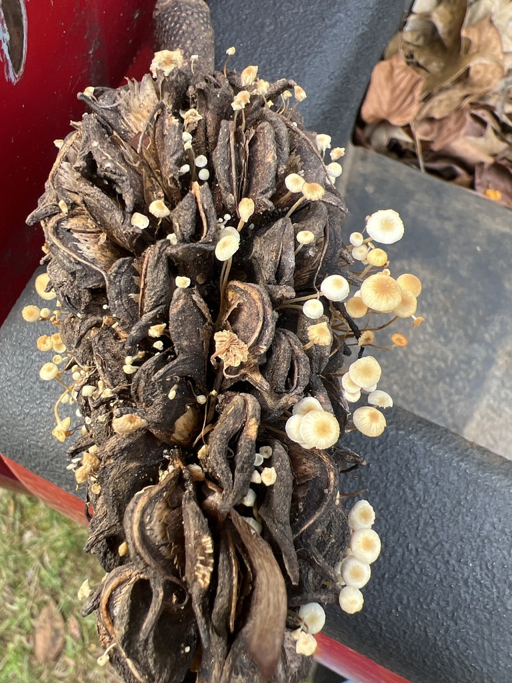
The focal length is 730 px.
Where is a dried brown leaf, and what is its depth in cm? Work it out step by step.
Position in the image: (393, 93)
Endpoints: (377, 122), (404, 60)
Size in pixels = sqrt((404 - 377)^2 + (122 - 60)^2) = 68 px
Real size ≈ 3.8 cm
Depth = focal length * real size / size in pixels = 730 * 3.8 / 68 = 40.8 cm
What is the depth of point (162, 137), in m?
0.214
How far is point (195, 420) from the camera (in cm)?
21.7
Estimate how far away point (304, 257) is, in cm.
22.0
